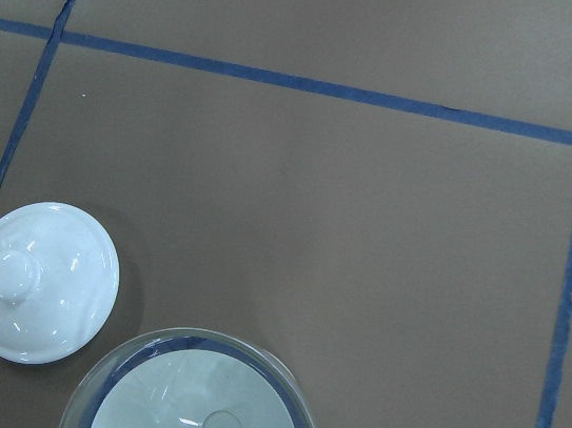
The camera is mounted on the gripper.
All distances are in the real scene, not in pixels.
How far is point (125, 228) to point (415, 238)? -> 199 mm
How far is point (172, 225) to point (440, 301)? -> 186 mm
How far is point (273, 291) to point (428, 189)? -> 124 mm
